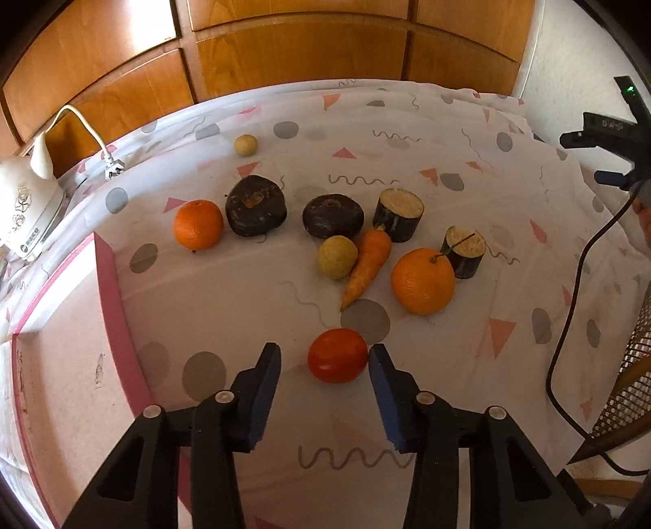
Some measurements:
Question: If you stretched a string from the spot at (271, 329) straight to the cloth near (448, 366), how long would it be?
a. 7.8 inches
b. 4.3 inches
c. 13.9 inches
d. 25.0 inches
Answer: b

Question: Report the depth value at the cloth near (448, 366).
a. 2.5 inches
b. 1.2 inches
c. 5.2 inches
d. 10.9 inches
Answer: c

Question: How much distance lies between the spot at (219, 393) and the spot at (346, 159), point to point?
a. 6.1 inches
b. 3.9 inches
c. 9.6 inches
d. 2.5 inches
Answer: c

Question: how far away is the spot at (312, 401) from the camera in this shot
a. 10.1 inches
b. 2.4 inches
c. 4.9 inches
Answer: c

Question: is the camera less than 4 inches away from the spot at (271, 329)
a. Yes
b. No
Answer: b

